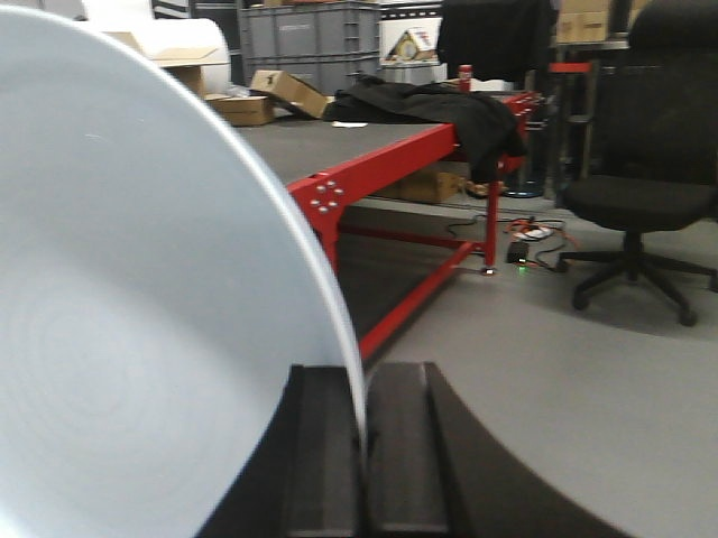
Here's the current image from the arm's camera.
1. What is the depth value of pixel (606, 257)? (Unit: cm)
254.8 cm
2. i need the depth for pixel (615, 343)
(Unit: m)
2.072 m
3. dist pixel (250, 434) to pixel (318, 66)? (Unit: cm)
272.2 cm
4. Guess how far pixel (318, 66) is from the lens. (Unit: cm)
269.0 cm
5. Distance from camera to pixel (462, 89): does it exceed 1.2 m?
Yes
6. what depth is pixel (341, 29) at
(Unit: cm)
259.2 cm
